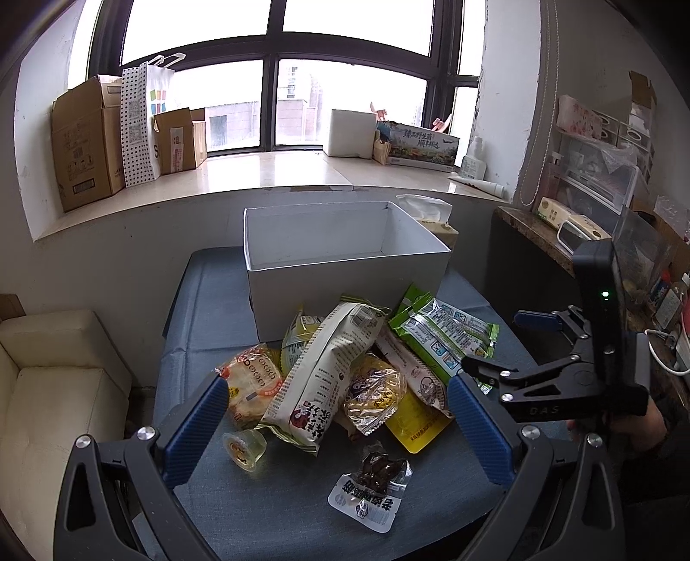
From the camera's viewpoint, the closer of the empty white box at pixel column 345, row 276 and the yellow noodle pack at pixel column 375, row 393 is the yellow noodle pack.
The stone counter at pixel column 543, row 233 sits 56.6 cm from the camera.
Between the empty white box at pixel column 345, row 276 and point column 149, row 122, the distance is 76.4 cm.
The depth of the orange cracker pack at pixel column 250, row 383 is 26.9 cm.
Going straight from the orange cracker pack at pixel column 250, row 383 to the jelly cup at pixel column 243, row 449 covers 7.7 cm.
Of the long white bag at pixel column 324, row 380 and point column 332, row 239, the lower depth value goes to the long white bag at pixel column 324, row 380.
From the camera's viewpoint, the farther of point column 440, row 410 and the jelly cup at pixel column 243, row 449 is point column 440, row 410.
The range from the camera to the blue-clothed table at pixel column 276, row 496 is 20.5 cm.
